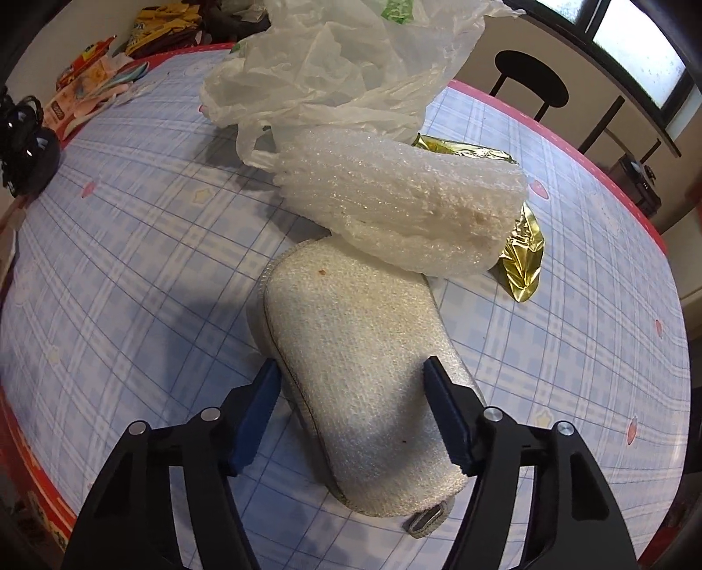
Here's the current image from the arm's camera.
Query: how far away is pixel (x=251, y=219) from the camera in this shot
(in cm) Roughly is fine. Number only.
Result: 16
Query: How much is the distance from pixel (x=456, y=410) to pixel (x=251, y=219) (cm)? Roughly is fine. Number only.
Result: 15
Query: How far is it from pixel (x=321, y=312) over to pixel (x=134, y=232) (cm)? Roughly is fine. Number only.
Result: 16
